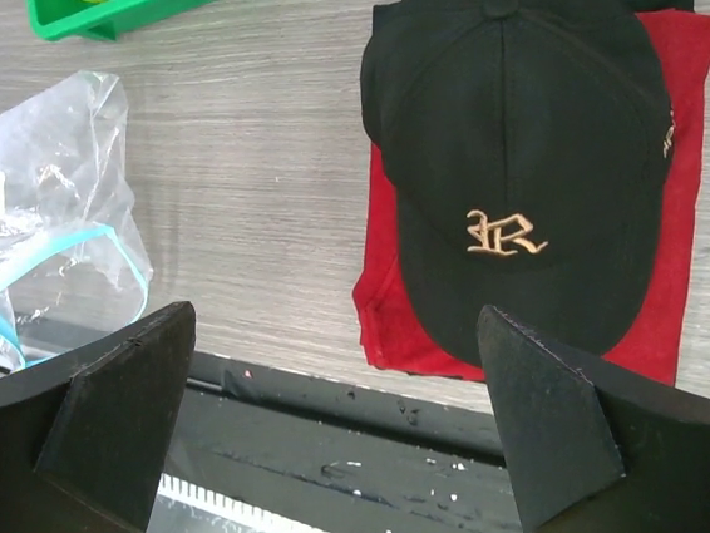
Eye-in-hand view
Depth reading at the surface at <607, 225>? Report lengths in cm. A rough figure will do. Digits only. 27
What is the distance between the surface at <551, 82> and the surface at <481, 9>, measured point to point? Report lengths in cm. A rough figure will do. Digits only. 5
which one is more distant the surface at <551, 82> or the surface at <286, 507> surface at <286, 507>
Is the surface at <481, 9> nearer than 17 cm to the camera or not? no
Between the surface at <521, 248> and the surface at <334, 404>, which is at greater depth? surface at <334, 404>
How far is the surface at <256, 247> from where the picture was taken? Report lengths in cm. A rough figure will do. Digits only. 45
